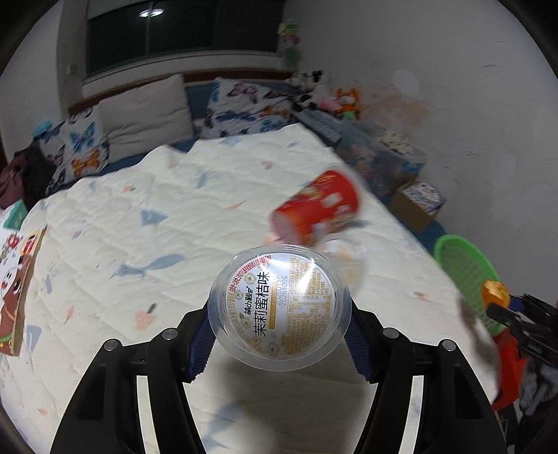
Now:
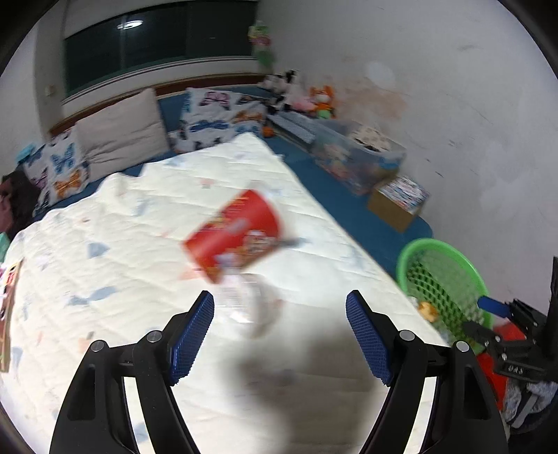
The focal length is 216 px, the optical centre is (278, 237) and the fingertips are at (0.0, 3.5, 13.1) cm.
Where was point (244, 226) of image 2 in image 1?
[336, 200]
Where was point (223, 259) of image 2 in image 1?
[317, 228]
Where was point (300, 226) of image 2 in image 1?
[364, 209]
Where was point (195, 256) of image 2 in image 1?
[292, 223]
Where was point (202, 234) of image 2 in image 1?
[296, 203]
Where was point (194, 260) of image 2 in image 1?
[289, 227]
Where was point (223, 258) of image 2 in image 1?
[318, 227]
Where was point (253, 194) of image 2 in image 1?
[336, 174]
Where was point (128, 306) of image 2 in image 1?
[204, 274]
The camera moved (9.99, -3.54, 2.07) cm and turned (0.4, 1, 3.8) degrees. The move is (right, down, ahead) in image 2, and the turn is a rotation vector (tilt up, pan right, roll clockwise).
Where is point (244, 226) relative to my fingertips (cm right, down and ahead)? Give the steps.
Same point in image 1: (336, 200)
Lens distortion: small
Corrected for the turn = (336, 200) rotated by (-0.4, -1, -3.8) degrees = (329, 198)
Parallax in x = 329 - 244 = 85 px
Pixels from centre = 329 - 278 = 51 px
Depth = (focal length * move right - pixels from centre * move ahead) / parallax = (216 * 9.99 - 51 * 2.07) / 85 = (2157.84 - 105.57) / 85 = 2052.27 / 85 = 24.1 cm
Right of the camera = (x - centre x) * depth / focal length = (244 - 278) * 24.1 / 216 = -3.8 cm
Down from the camera = (y - centre y) * depth / focal length = (226 - 237) * 24.1 / 216 = -1.2 cm
From the fingertips = (right, down, depth) - fingertips = (-3.8, -1.2, 24.1) - (0.0, 3.5, 13.1) = (-3.8, -4.7, 11.0) cm
Between the fingers? no
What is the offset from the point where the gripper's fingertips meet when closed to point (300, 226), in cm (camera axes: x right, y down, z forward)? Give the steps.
Same point in image 1: (364, 209)
Lens distortion: too large to triangulate
Depth ≈ 33.1 cm
Right of the camera = (x - centre x) * depth / focal length = (300 - 278) * 33.1 / 216 = 3.4 cm
Down from the camera = (y - centre y) * depth / focal length = (226 - 237) * 33.1 / 216 = -1.7 cm
From the fingertips = (right, down, depth) - fingertips = (3.4, -1.7, 33.1) - (0.0, 3.5, 13.1) = (3.4, -5.2, 20.0) cm
Between the fingers? no
